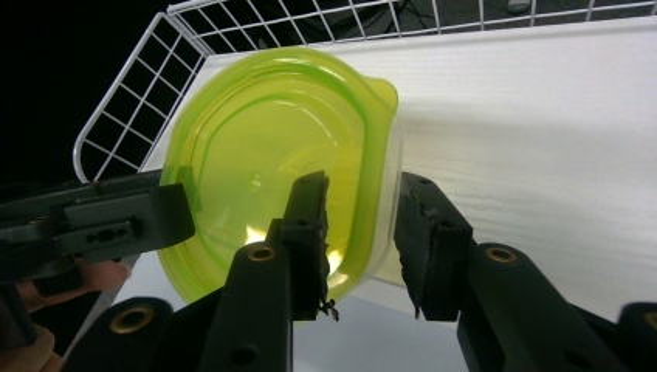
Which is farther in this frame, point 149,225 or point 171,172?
point 171,172

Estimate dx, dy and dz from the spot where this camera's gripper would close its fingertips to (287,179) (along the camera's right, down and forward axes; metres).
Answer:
(-0.024, -0.011, 0.019)

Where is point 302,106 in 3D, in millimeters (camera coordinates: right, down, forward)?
(-9, -31, 130)

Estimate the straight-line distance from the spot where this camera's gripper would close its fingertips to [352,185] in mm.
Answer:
9

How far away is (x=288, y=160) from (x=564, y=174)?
0.947 ft

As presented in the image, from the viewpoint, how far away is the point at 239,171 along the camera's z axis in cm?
14.3

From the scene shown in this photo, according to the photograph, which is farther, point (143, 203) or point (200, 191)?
point (200, 191)

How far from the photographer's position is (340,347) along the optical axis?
342 mm

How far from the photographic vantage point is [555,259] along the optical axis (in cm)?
27.9

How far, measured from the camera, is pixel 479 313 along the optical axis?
0.200ft

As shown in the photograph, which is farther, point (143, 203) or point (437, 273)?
point (143, 203)

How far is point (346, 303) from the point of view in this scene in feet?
1.17

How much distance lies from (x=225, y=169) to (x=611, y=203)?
31.5 cm

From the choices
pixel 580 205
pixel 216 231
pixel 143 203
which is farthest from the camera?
pixel 580 205

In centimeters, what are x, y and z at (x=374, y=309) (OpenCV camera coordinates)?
(4.8, 12.5, 34.4)

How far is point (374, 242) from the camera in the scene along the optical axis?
103 mm

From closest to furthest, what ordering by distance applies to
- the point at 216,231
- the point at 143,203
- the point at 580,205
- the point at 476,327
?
1. the point at 476,327
2. the point at 143,203
3. the point at 216,231
4. the point at 580,205

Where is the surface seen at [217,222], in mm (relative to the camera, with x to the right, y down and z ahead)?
(-47, 15, 146)

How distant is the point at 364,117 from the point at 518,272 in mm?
65

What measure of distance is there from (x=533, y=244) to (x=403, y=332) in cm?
14.3

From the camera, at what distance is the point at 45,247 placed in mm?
120

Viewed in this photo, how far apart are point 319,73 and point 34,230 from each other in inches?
4.62

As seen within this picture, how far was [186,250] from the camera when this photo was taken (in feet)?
0.49

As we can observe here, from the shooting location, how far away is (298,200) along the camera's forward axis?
0.09 metres

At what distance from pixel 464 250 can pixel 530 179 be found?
0.29 meters

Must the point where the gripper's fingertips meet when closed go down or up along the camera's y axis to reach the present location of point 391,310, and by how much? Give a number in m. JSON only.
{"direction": "down", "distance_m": 0.116}

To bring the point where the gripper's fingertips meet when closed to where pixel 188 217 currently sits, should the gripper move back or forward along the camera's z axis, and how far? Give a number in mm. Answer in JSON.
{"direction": "forward", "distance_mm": 28}
